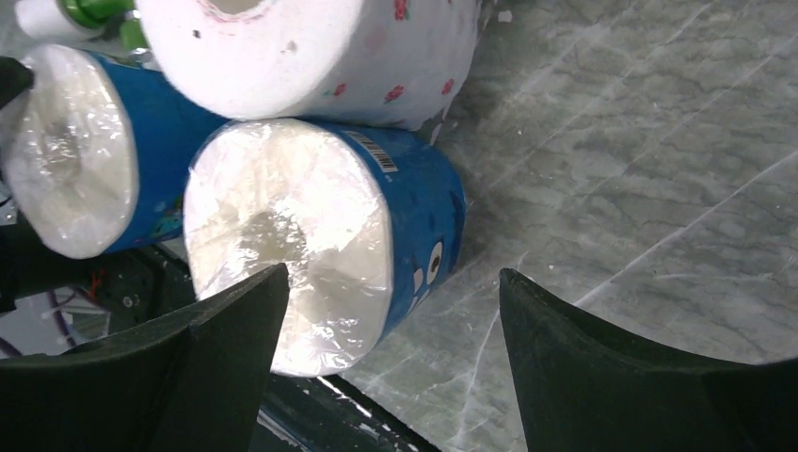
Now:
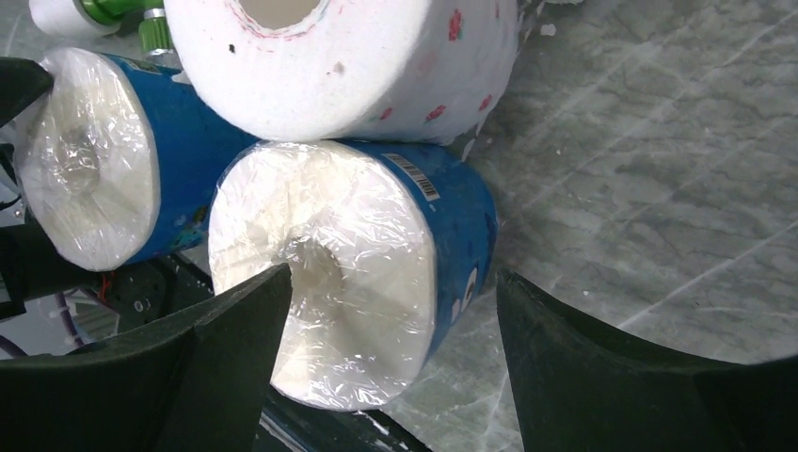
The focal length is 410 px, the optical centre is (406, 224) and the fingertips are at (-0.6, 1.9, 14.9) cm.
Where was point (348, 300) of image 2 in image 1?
[312, 268]
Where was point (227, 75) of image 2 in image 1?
[194, 59]
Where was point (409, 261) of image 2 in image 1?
[365, 227]
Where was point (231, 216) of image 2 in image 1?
[204, 195]
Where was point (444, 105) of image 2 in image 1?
[402, 86]
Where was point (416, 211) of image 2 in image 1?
[370, 179]
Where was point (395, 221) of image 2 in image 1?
[352, 190]
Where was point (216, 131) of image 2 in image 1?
[194, 122]
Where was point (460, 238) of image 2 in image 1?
[419, 209]
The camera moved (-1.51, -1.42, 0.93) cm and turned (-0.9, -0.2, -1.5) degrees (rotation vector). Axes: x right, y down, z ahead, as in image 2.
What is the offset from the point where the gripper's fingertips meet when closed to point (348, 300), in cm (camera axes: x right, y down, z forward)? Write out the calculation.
In image 1: (312, 268)
Lens distortion: small
Without the rotation = (312, 268) rotated by (0.9, 0.2, 1.5) degrees = (313, 259)
Parallax in y = 259 - 300 = -41 px
Pixels from centre = 259 - 224 = 35 px
Depth = (focal length · move down - pixels from centre · move ahead) / parallax = (410 · (-1.42) - 35 · 0.93) / (-41) = (-582.2 - 32.55) / (-41) = -614.75 / (-41) = 15.0 cm
Right of the camera = (x - centre x) · depth / focal length = (348 - 406) · 15.0 / 410 = -2.1 cm
Down from the camera = (y - centre y) · depth / focal length = (300 - 224) · 15.0 / 410 = 2.8 cm
From the fingertips = (right, down, depth) - fingertips = (-2.1, 2.8, 15.0) - (-0.6, 1.9, 14.9) = (-1.5, 0.9, 0.1) cm
Between the fingers? yes
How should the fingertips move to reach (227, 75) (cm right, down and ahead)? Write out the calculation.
In image 1: (194, 59)
Lens distortion: small
Without the rotation = (194, 59) rotated by (0.9, 0.2, 1.5) degrees = (199, 46)
Parallax in y = 46 - 75 = -29 px
Pixels from centre = 46 - 224 = -178 px
Depth = (focal length · move down - pixels from centre · move ahead) / parallax = (410 · (-1.42) - (-178) · 0.93) / (-29) = (-582.2 - (-165.54)) / (-29) = -416.66 / (-29) = 14.4 cm
Right of the camera = (x - centre x) · depth / focal length = (227 - 406) · 14.4 / 410 = -6.3 cm
Down from the camera = (y - centre y) · depth / focal length = (75 - 224) · 14.4 / 410 = -5.2 cm
From the fingertips = (right, down, depth) - fingertips = (-6.3, -5.2, 14.4) - (-0.6, 1.9, 14.9) = (-5.7, -7.1, -0.5) cm
Between the fingers? no
